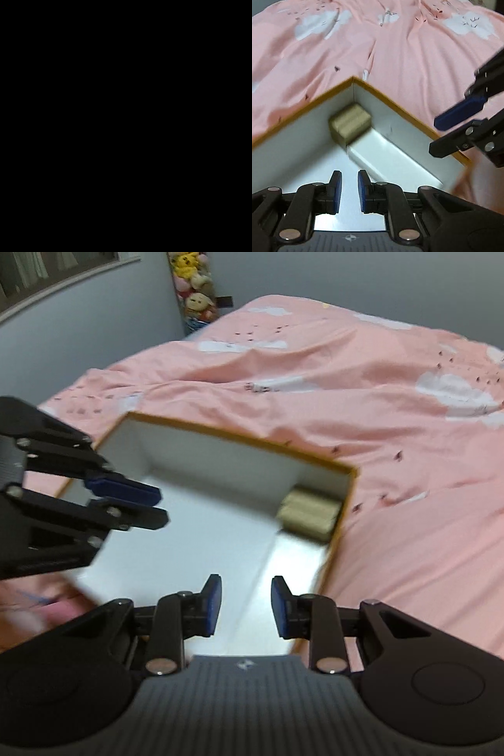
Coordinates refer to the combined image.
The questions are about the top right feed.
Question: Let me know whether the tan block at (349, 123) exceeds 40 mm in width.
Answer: yep

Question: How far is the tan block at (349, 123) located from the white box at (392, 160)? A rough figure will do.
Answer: 91 mm

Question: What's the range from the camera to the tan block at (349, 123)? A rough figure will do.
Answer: 328 mm

